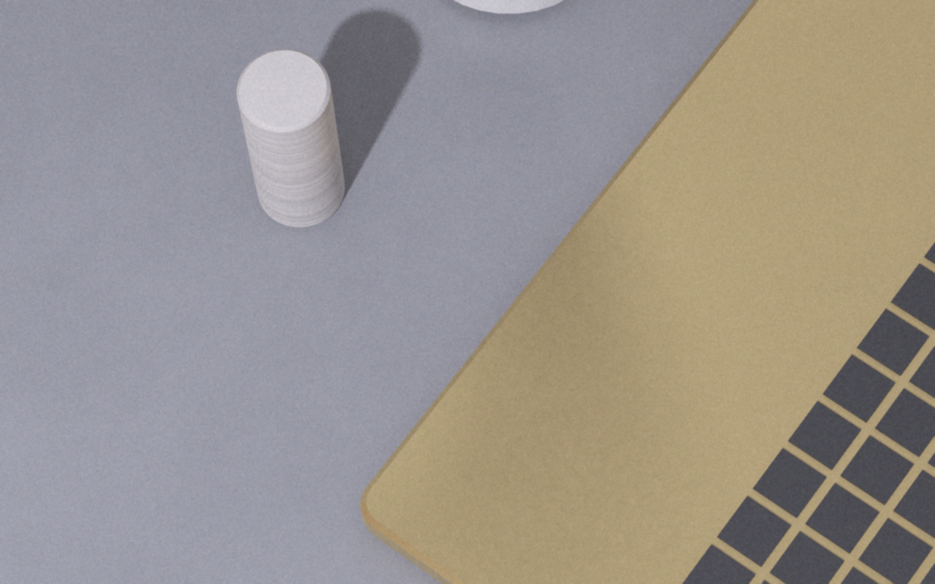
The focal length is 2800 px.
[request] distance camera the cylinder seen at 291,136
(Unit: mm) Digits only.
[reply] 838
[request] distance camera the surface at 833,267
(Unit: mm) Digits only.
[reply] 874
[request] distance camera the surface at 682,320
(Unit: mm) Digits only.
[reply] 868
